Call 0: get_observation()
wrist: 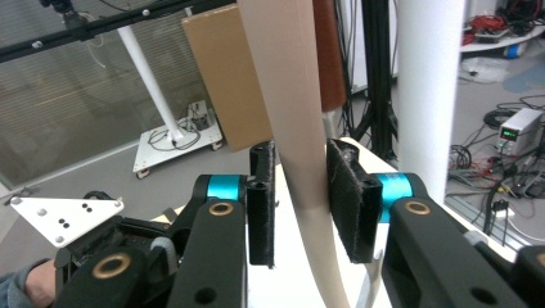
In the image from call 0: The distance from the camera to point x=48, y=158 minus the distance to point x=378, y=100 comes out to 3.4 feet.
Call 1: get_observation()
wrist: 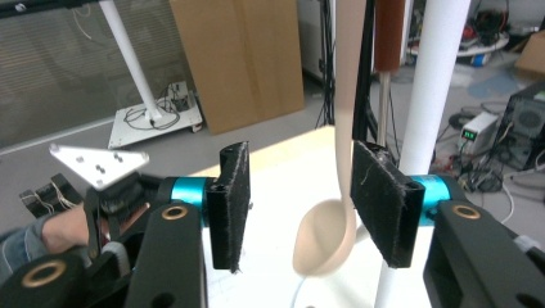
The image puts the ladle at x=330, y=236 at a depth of 0.9 feet.
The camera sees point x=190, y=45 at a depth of 5.4 feet.
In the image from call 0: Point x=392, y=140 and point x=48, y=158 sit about 8.8 feet from each other.
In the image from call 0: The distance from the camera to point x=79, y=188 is 7.0 feet.
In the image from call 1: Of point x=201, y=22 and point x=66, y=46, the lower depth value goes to point x=201, y=22.
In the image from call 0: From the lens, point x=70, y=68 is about 6.9 feet away.
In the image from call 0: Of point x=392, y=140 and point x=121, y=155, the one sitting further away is point x=121, y=155.
